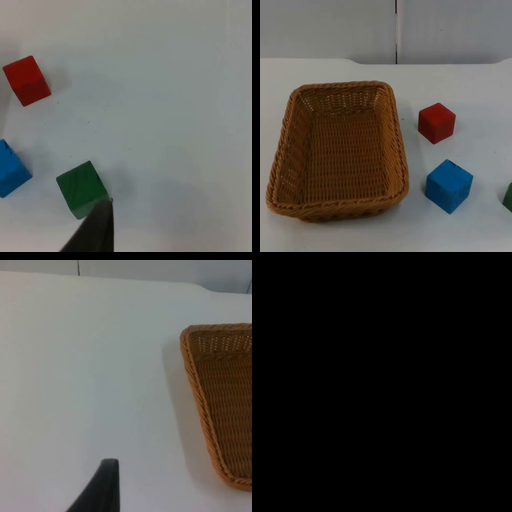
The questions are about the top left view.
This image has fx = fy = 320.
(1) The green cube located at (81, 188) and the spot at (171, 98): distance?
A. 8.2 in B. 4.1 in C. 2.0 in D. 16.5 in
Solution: A
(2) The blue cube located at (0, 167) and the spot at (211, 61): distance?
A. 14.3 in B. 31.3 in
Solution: A
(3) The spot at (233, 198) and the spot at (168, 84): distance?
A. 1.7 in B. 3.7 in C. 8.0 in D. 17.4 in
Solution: C
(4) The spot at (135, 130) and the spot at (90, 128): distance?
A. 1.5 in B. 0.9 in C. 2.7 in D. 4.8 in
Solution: C
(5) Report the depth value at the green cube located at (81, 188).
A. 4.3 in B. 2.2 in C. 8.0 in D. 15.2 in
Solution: D
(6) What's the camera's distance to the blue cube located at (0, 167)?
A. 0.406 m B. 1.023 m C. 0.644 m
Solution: A
